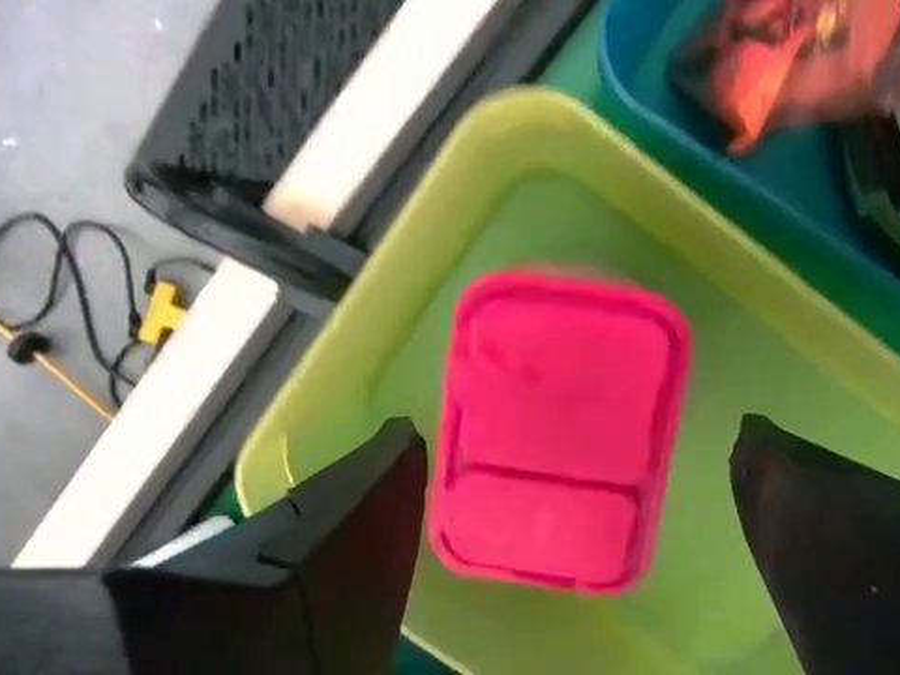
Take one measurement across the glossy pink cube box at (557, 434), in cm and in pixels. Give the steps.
Actual size ~ 6.3 cm
Opposite edges: (534, 585), (582, 277)
Size in the image = sqrt((582 - 534)**2 + (585 - 277)**2) = 312 px
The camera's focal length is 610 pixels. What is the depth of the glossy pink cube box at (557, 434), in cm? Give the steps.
Depth = focal length * actual size / size in the image = 610 * 6.3 / 312 = 12.3 cm
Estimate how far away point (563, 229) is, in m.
0.191
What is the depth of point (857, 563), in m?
0.071
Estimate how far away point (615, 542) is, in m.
0.120
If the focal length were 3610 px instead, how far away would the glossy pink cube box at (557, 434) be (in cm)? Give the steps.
Depth = focal length * actual size / size in the image = 3610 * 6.3 / 312 = 72.9 cm
